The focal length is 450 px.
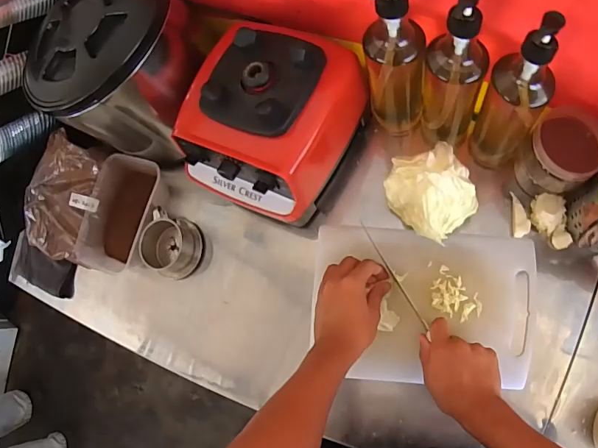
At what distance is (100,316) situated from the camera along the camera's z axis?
0.700 meters

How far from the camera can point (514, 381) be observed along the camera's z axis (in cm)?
52.8

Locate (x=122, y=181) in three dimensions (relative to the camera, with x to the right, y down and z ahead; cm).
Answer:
(-29.0, -7.8, 70.1)

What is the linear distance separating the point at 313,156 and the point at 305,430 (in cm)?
31.7

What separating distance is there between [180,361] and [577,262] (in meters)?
0.666

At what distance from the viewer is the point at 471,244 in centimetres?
58.4

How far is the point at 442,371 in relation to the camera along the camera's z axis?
493 millimetres

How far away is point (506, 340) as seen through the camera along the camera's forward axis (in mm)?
543

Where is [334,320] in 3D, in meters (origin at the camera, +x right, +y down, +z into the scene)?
(0.040, 0.111, 0.510)

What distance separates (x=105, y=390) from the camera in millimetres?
1574

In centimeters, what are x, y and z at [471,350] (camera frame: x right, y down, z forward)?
(20.2, 14.8, 49.1)

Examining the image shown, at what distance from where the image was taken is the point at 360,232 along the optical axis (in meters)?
0.629

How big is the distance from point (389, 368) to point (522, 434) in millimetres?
204

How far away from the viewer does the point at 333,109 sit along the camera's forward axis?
516mm

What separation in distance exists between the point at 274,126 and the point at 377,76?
12.9 centimetres

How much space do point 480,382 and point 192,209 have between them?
1.710 feet

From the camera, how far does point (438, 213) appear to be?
1.784 ft
